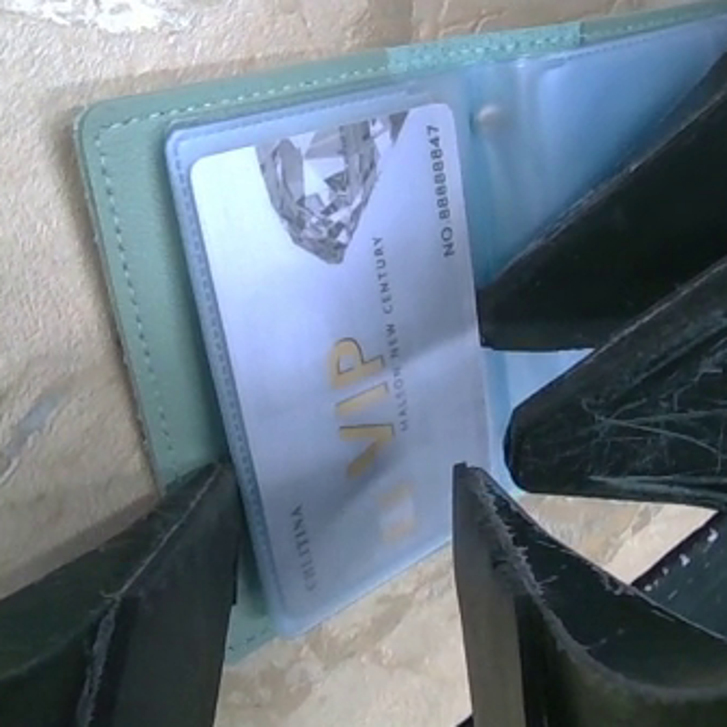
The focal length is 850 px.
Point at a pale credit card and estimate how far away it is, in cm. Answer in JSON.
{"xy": [334, 223], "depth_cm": 14.5}
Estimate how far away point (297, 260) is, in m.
0.143
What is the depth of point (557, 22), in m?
0.177
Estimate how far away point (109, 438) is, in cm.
13.9
